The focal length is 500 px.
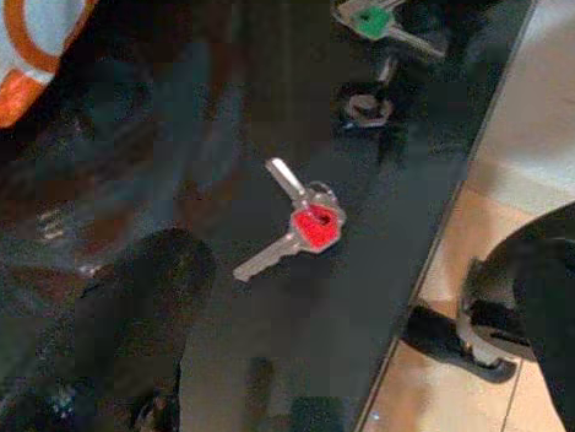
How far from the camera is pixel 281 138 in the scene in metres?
0.257

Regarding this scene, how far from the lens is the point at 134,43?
0.278 metres

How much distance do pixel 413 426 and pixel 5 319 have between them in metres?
0.722

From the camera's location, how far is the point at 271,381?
0.714ft

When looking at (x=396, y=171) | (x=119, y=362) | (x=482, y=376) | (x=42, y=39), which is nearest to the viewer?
(x=119, y=362)

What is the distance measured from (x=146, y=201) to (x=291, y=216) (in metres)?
0.071

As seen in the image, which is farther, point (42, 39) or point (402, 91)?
point (402, 91)

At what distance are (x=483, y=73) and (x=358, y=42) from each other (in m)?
0.072

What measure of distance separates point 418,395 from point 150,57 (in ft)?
2.372

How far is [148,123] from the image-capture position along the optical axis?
0.261 m

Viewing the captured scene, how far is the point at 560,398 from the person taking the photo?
0.084m

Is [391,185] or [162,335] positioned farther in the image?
[391,185]

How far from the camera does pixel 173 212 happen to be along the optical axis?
24.4cm

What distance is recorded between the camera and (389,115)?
262 mm

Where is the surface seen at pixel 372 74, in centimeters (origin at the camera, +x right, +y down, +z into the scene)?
(4.6, -7.7, 26.9)

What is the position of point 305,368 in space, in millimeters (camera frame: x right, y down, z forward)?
(8, 67, 220)

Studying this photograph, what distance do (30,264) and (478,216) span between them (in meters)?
0.775

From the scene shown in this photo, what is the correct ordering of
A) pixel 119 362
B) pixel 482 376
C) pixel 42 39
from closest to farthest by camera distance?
1. pixel 119 362
2. pixel 42 39
3. pixel 482 376

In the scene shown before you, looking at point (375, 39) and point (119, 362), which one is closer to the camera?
point (119, 362)

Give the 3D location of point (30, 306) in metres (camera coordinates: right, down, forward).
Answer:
(-0.115, 0.041, 0.230)

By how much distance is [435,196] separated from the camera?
249mm

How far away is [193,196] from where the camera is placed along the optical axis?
0.246 metres

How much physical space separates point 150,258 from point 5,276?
0.185 metres
